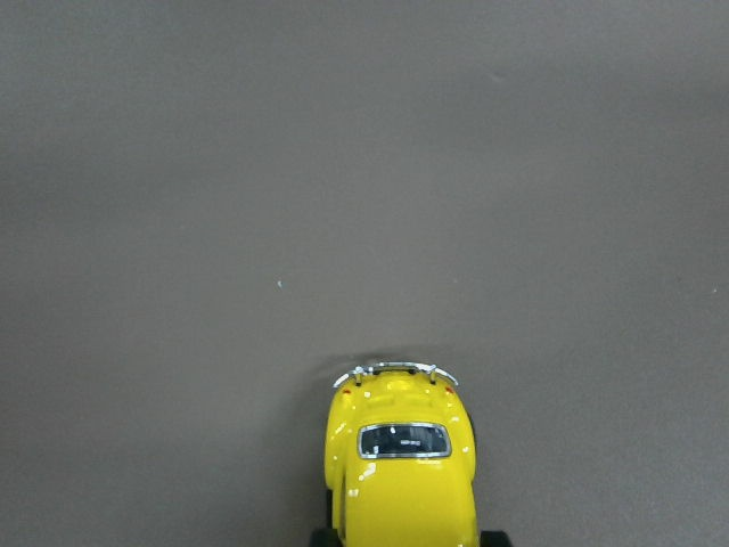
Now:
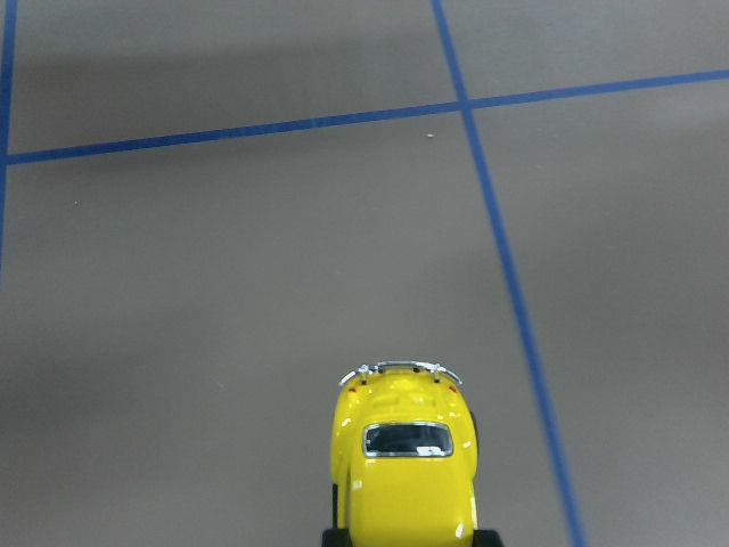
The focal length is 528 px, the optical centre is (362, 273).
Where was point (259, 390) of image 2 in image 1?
[333, 257]
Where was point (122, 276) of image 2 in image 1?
[87, 57]
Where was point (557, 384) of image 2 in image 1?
out of view
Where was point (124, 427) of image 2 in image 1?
[90, 316]
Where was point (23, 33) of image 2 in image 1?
out of view
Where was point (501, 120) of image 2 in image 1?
out of view
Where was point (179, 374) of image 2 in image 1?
[189, 225]
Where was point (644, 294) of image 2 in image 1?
out of view
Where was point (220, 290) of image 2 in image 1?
[260, 84]
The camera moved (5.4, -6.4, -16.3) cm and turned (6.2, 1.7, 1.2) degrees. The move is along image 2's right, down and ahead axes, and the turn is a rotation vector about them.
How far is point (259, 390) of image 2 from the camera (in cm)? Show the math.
Match in image 1: (333, 257)
Lens distortion: small
Corrected for the turn = (333, 257) rotated by (-6.2, -1.7, -1.2) degrees = (317, 315)
Shift in y = 315 - 390 = -75 px
Pixels from centre = 315 - 273 = 42 px
Depth = (focal length · move down - pixels from centre · move ahead) / shift = (528 · (-6.4) - 42 · (-16.3)) / (-75) = (-3379.2 - (-684.6)) / (-75) = -2694.6 / (-75) = 35.9 cm
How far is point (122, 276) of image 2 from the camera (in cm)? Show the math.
Match in image 1: (87, 57)
Lens distortion: small
Corrected for the turn = (87, 57) rotated by (-6.2, -1.7, -1.2) degrees = (74, 124)
Shift in y = 124 - 276 = -152 px
Pixels from centre = 124 - 273 = -149 px
Depth = (focal length · move down - pixels from centre · move ahead) / shift = (528 · (-6.4) - (-149) · (-16.3)) / (-152) = (-3379.2 - 2428.7) / (-152) = -5807.9 / (-152) = 38.2 cm
